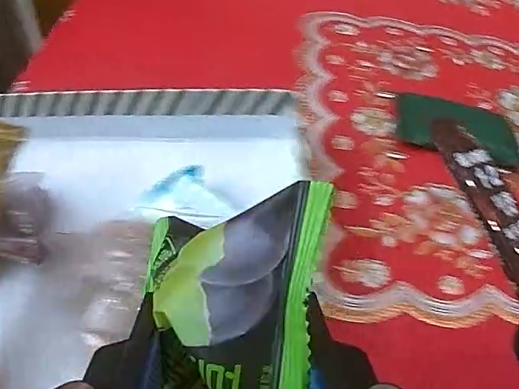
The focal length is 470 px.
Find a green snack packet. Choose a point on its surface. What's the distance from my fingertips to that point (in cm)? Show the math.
Where the fingertips would meet: pixel (226, 312), depth ≈ 13.1 cm
Green snack packet: pixel (230, 286), depth ≈ 9.8 cm
Ahead = object depth − fingertip depth = 9.8 − 13.1 = -3.3 cm
Right of the fingertips ≈ 0.1 cm
Down from the fingertips ≈ -1.4 cm
Total distance = √(ahead² + right² + down²) = √((-3.3)² + 0.1² + (-1.4)²) = 3.6 cm
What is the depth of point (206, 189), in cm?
23.2
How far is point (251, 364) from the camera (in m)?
0.094
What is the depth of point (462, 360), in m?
0.198
